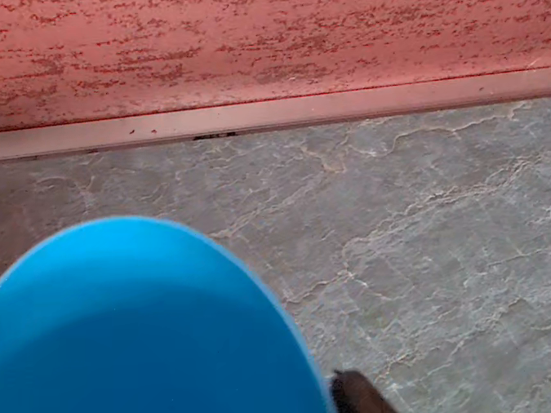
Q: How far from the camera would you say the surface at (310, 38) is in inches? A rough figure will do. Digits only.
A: 14
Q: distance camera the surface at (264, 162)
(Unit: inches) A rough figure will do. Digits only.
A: 14
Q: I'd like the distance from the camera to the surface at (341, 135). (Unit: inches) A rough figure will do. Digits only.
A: 15
